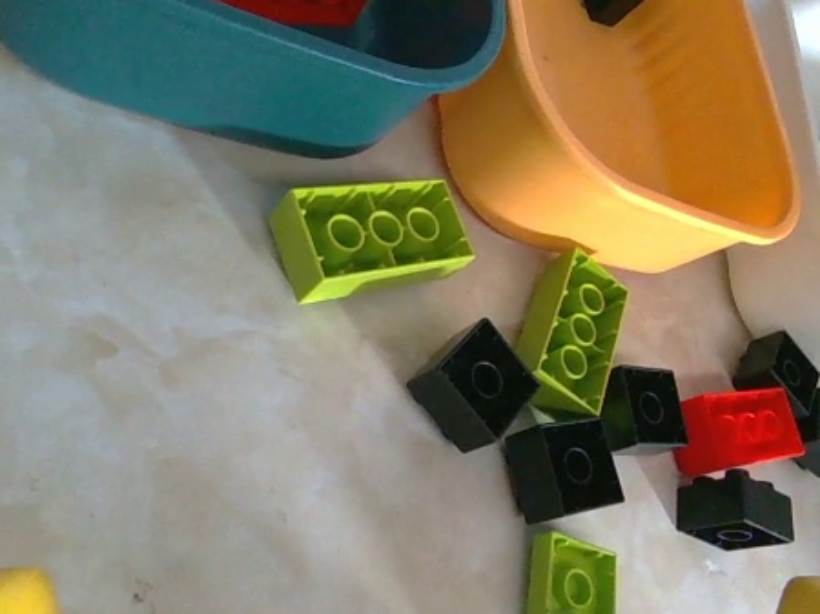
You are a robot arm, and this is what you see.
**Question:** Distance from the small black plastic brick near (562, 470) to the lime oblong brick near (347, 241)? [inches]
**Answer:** 4.2 inches

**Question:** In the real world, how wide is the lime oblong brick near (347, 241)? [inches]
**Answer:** 1.4 inches

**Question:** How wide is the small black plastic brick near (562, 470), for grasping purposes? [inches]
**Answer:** 1.5 inches

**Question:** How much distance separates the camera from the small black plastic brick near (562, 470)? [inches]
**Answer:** 9.7 inches

